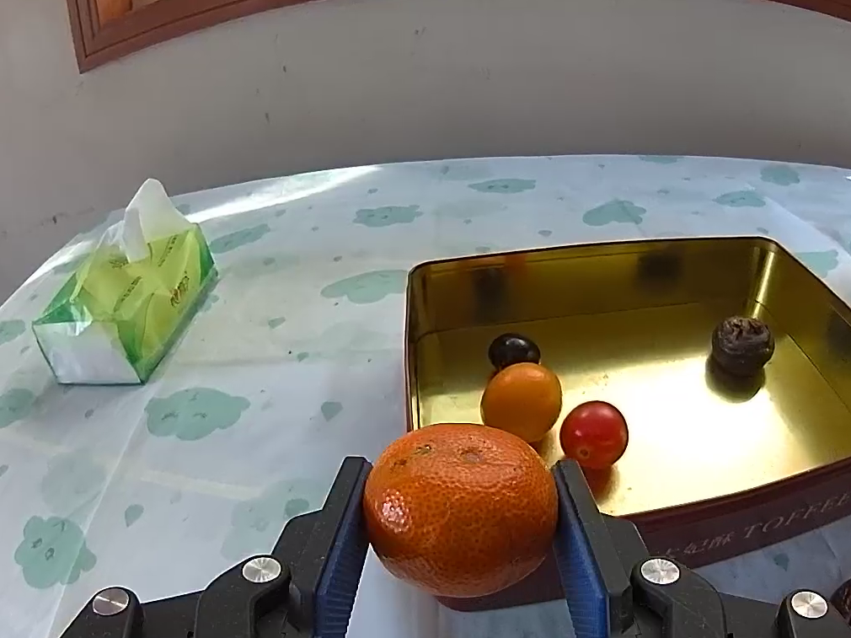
Determine the bigger item in real life: the green tissue pack or the cherry tomato at (594, 436).
the green tissue pack
Judging by the photo, is the green tissue pack more to the left or more to the right than the orange at (458, 501)?
left
Based on the image, is the orange at (458, 501) less than 6 cm across? Reply YES or NO.
YES
Looking at the picture, would you say the green tissue pack is left or right of the cherry tomato at (594, 436)?
left
